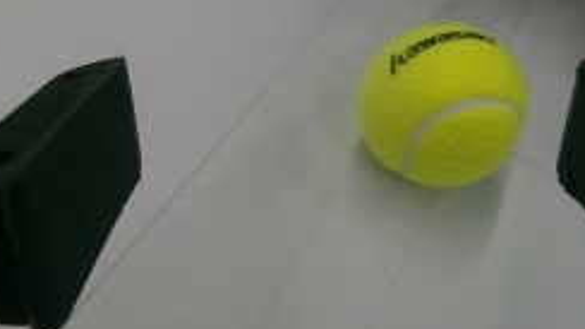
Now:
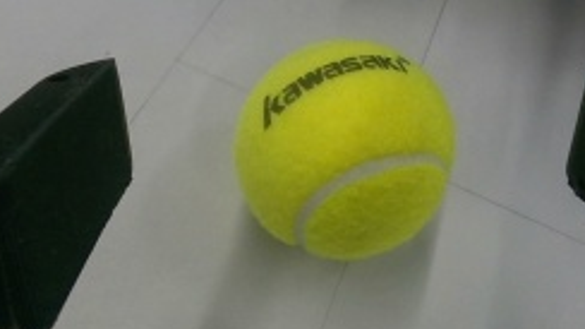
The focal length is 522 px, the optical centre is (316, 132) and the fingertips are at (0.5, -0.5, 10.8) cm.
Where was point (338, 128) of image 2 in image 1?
[446, 74]
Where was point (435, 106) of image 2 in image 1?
[515, 70]
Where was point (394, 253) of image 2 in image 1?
[475, 186]
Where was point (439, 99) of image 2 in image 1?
[518, 67]
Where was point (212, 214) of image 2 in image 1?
[330, 154]
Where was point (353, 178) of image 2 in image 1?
[455, 110]
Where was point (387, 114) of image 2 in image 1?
[481, 68]
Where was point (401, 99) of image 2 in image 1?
[492, 60]
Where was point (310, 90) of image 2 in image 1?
[427, 49]
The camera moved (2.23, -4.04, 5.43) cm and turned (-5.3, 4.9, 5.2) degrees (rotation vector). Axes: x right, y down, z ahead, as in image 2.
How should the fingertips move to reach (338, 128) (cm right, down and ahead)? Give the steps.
Match in image 1: (446, 74)
Lens distortion: small
Corrected for the turn = (446, 74) rotated by (5.3, -4.9, -5.2) degrees = (393, 16)
Shift in y = 16 - 128 = -112 px
Pixels from centre = 16 - 132 = -116 px
Depth = (focal length × move down - pixels from centre × move ahead) / shift = (522 × (-4.04) - (-116) × 5.43) / (-112) = (-2108.88 - (-629.88)) / (-112) = -1479 / (-112) = 13.2 cm
Right of the camera = (x - centre x) × depth / focal length = (338 - 316) × 13.2 / 522 = 0.6 cm
Down from the camera = (y - centre y) × depth / focal length = (128 - 132) × 13.2 / 522 = -0.1 cm
Offset = (right, down, depth) - fingertips = (0.6, -0.1, 13.2) - (0.5, -0.5, 10.8) = (0.1, 0.4, 2.4) cm
Would closing now pinch that exact spot? no
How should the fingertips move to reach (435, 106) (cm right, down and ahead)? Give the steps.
Match in image 1: (515, 70)
Lens distortion: small
Corrected for the turn = (515, 70) rotated by (5.3, -4.9, -5.2) degrees = (460, 7)
Shift in y = 7 - 106 = -99 px
Pixels from centre = 7 - 132 = -125 px
Depth = (focal length × move down - pixels from centre × move ahead) / shift = (522 × (-4.04) - (-125) × 5.43) / (-99) = (-2108.88 - (-678.75)) / (-99) = -1430.13 / (-99) = 14.4 cm
Right of the camera = (x - centre x) × depth / focal length = (435 - 316) × 14.4 / 522 = 3.3 cm
Down from the camera = (y - centre y) × depth / focal length = (106 - 132) × 14.4 / 522 = -0.7 cm
Offset = (right, down, depth) - fingertips = (3.3, -0.7, 14.4) - (0.5, -0.5, 10.8) = (2.8, -0.2, 3.6) cm
Would closing now pinch that exact spot? no
